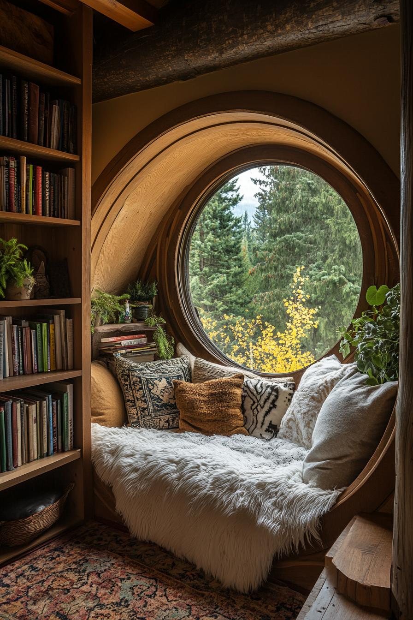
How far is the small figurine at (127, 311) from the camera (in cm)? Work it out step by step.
Endpoints: (128, 300), (128, 323)
Actual size ≈ 16.6 cm
Size in pixels = 323 − 300 = 23 px
Focal length ≈ 450 px
Distance from the camera = focal length × actual size / size in pixels = 450 × 16.6 / 23 = 324.8 cm
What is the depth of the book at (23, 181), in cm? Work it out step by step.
Endpoints: (23, 156), (23, 214)
Actual size ≈ 27.9 cm
Size in pixels = 214 − 156 = 58 px
Distance from the camera = focal length × actual size / size in pixels = 450 × 27.9 / 58 = 216.5 cm
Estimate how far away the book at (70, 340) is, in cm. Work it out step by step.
Endpoints: (69, 319), (71, 369)
Actual size ≈ 27.1 cm
Size in pixels = √((71 − 69)² + (369 − 319)²) = 50 px
Distance from the camera = focal length × actual size / size in pixels = 450 × 27.1 / 50 = 243.9 cm
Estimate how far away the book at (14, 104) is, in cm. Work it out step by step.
Endpoints: (14, 76), (14, 138)
Actual size ≈ 29.3 cm
Size in pixels = 138 − 76 = 62 px
Distance from the camera = focal length × actual size / size in pixels = 450 × 29.3 / 62 = 212.7 cm
